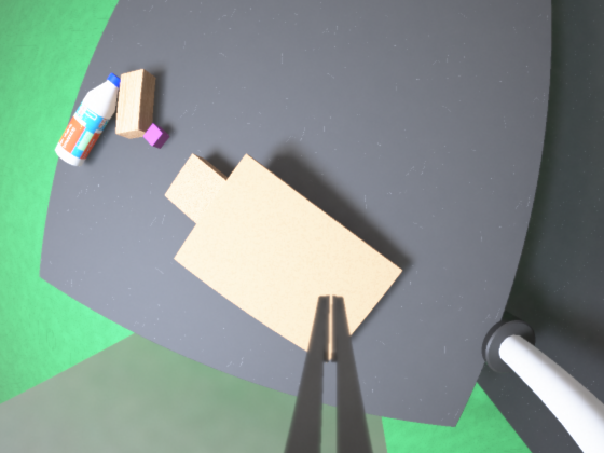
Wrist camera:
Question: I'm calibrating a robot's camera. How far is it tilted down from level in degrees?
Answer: 83 deg

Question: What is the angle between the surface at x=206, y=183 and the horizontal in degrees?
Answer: 0 deg

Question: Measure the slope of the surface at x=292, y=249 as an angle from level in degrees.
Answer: 10 deg

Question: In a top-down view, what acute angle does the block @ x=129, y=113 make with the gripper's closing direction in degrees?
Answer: 86 deg

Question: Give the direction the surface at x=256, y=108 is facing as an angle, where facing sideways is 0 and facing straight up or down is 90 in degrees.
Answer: 90 deg

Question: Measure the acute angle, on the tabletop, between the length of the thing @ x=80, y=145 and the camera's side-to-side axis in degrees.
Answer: 53 deg

